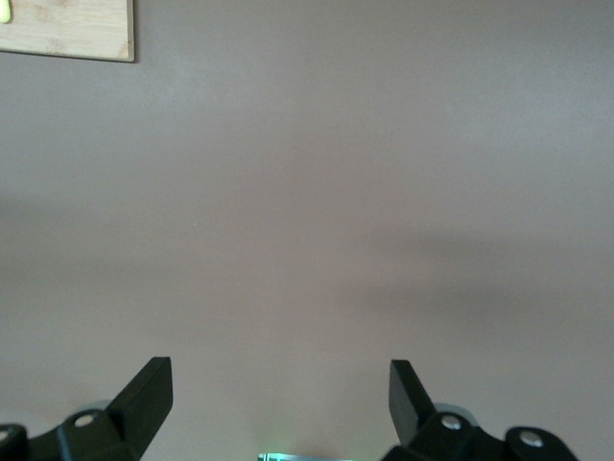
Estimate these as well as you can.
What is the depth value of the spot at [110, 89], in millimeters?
517
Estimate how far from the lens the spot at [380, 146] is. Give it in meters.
0.530
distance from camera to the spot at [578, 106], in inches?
20.1
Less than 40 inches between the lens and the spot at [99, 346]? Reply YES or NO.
YES.
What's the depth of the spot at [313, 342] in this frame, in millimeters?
606
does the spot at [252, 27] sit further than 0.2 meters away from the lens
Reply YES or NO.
YES.
